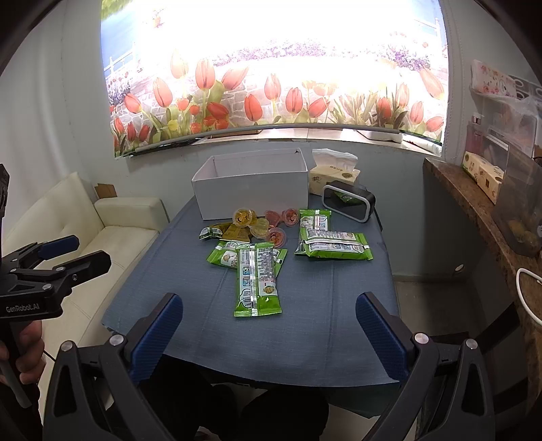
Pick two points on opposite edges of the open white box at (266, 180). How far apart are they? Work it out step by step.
Real size ≈ 28.5 cm
Opposite edges: (193, 191), (308, 175)
Size in pixels = √((308 - 193)² + (191 - 175)²) = 116 px
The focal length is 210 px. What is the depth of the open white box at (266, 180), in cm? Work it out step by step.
Distance from the camera = focal length · real size / size in pixels = 210 · 28.5 / 116 = 51.6 cm
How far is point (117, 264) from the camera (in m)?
0.82
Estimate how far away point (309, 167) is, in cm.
74.3
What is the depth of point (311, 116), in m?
0.63
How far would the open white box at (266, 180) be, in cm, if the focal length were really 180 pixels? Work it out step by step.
Distance from the camera = focal length · real size / size in pixels = 180 · 28.5 / 116 = 44.2 cm
